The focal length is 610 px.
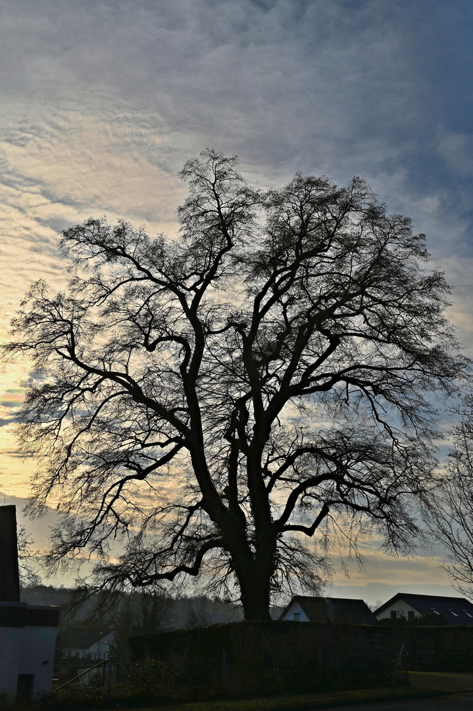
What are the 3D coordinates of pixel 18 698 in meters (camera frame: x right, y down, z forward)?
(-6.86, 10.79, 19.31)

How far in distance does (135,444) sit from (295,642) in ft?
25.3

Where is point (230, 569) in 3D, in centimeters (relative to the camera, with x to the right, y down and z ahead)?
(-19, 696, 1991)

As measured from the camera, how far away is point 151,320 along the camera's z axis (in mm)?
20766

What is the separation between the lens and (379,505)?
19.0 metres

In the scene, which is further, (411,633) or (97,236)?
(411,633)

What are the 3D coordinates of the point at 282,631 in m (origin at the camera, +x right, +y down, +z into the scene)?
(1.31, 7.83, 17.44)

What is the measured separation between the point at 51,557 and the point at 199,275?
10.5m

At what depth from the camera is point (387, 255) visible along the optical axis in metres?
20.3

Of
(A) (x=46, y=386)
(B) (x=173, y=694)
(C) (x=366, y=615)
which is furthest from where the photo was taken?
(C) (x=366, y=615)

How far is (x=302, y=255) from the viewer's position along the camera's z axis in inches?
834

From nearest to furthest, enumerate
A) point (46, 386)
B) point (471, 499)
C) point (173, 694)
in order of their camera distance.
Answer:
point (173, 694) < point (46, 386) < point (471, 499)

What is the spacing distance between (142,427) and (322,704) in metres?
9.49

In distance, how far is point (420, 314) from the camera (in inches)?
777

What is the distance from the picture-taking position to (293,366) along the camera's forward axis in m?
20.4

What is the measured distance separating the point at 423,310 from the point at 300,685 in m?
11.8

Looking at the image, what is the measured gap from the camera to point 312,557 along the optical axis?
20.0 m

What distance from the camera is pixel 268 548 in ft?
62.4

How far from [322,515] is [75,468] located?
7976 mm

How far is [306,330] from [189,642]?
10255 millimetres

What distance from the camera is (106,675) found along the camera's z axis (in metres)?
19.3

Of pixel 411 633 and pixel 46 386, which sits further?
pixel 411 633

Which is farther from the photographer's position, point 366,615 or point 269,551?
point 366,615
